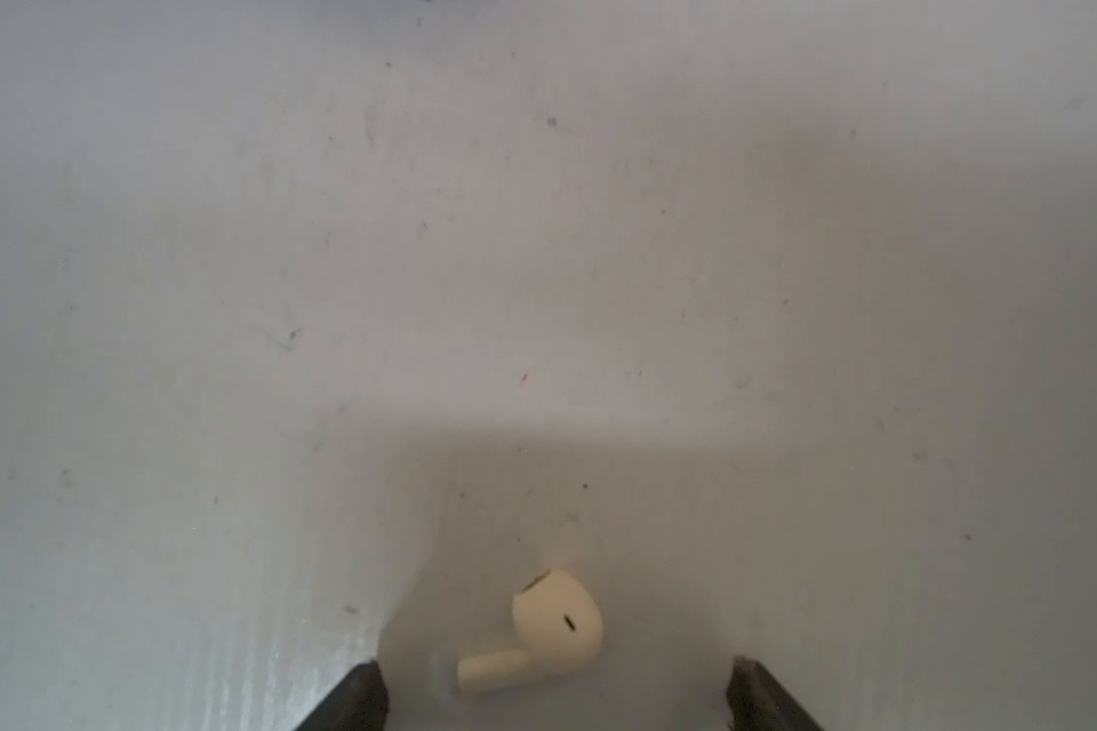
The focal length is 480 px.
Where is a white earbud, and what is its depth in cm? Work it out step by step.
Location: (560, 630)
Endpoints: (472, 693), (591, 598)
Apparent span = sqrt((591 - 472)**2 + (693 - 598)**2) = 152 px
Physical span ~ 3.1 cm
Depth = focal length * physical span / apparent span = 480 * 3.1 / 152 = 9.8 cm
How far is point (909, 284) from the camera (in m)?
0.10
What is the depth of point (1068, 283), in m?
0.10
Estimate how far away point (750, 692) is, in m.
0.09
